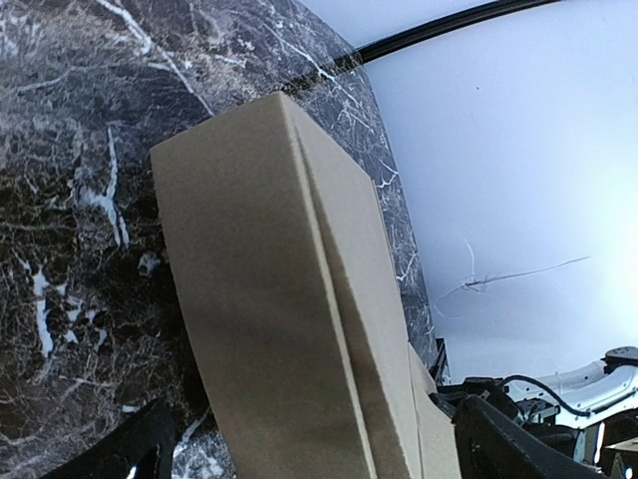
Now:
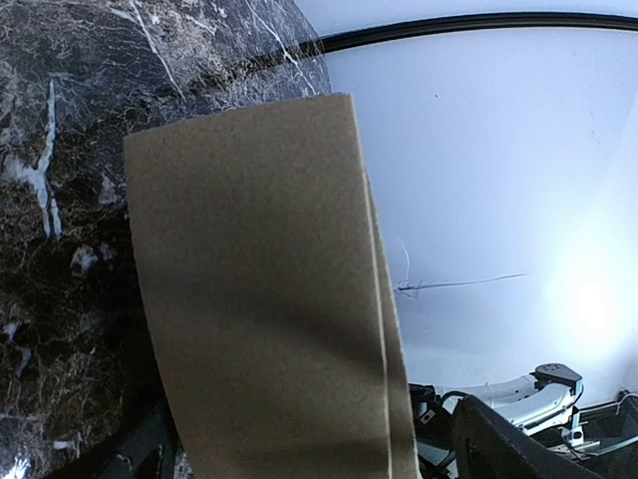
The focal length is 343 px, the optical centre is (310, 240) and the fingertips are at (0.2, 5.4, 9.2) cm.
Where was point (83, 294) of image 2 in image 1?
[149, 289]
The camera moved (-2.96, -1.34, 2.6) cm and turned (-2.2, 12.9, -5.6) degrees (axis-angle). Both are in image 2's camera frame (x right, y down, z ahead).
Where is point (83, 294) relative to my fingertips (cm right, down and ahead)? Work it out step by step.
In image 1: (149, 289)
Lens distortion: too large to triangulate
Estimated depth ≈ 12.7 cm
Right of the camera ≈ -10.0 cm
Down from the camera ≈ 2.4 cm
From the fingertips = (right, down, depth) - fingertips = (-10.0, 2.4, 12.7) - (0.2, 5.4, 9.2) = (-10.2, -3.0, 3.5) cm
Is that point where the fingertips would close? no
